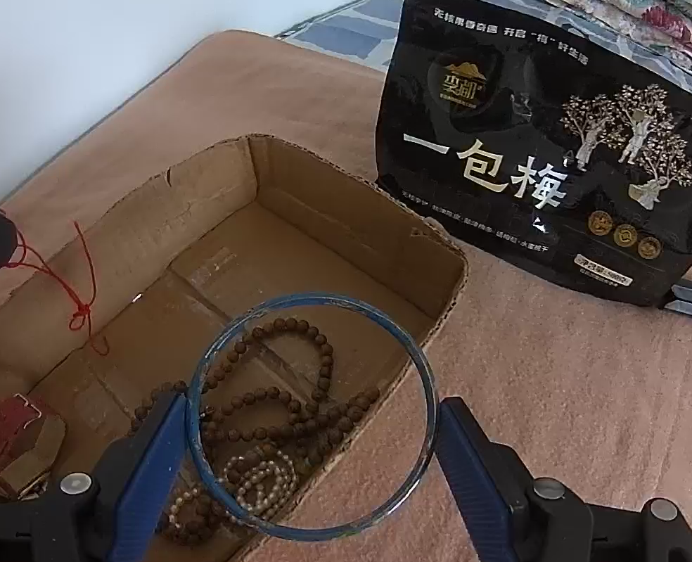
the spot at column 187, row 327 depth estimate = 0.24 m
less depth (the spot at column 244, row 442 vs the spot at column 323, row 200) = the spot at column 244, row 442
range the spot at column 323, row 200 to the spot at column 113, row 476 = 0.21 m
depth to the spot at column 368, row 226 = 0.24 m
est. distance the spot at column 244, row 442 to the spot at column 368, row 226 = 0.13 m
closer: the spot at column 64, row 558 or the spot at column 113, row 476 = the spot at column 64, row 558
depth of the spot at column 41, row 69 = 0.29 m
